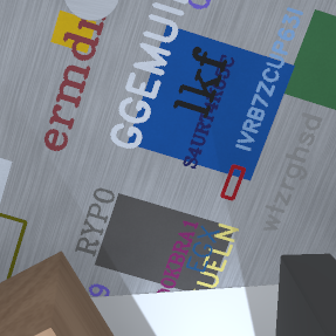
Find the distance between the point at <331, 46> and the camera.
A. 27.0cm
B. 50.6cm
A
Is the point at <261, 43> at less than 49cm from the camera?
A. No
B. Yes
B
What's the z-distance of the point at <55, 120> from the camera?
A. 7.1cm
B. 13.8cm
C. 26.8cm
C
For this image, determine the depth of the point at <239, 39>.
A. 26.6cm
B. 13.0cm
A
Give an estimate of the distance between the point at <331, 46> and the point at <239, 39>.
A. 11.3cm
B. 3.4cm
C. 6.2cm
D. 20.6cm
B
